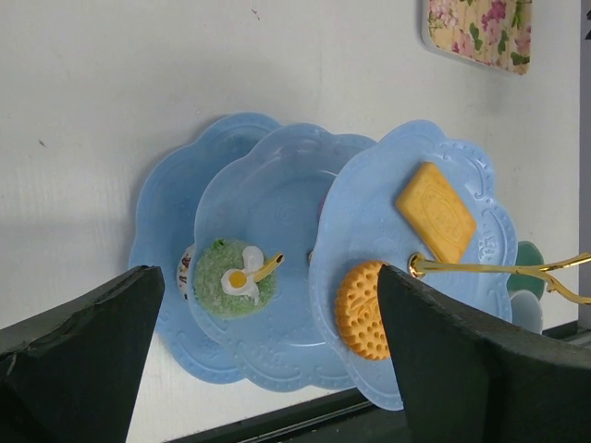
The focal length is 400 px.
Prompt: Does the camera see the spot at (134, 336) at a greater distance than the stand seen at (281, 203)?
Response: no

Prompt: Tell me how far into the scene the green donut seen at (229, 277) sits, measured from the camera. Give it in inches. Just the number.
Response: 9.5

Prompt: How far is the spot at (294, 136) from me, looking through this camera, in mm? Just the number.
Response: 281

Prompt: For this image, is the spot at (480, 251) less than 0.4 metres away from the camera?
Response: yes

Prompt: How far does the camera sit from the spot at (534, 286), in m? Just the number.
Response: 0.544

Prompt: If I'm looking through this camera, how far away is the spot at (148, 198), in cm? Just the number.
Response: 32.5

